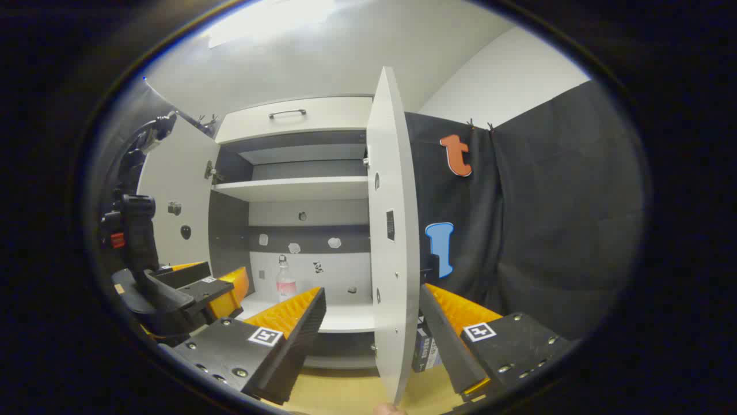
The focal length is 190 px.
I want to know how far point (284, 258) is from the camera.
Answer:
Approximately 661 millimeters.
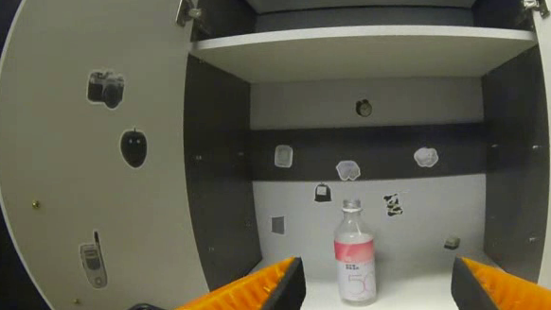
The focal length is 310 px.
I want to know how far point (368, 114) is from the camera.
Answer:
Approximately 562 millimeters.
